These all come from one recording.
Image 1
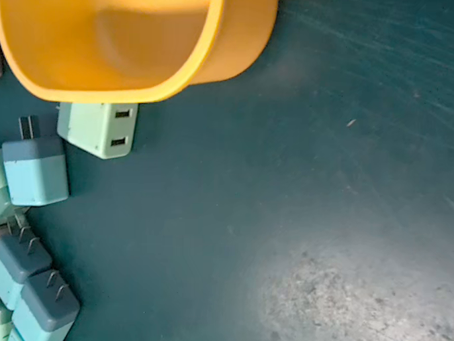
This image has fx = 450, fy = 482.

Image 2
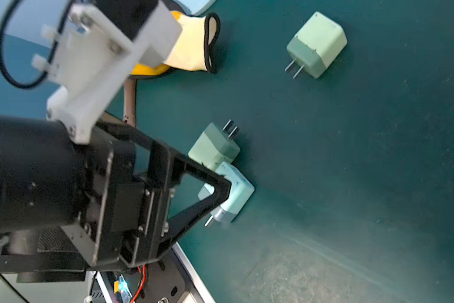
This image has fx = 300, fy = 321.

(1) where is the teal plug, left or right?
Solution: right
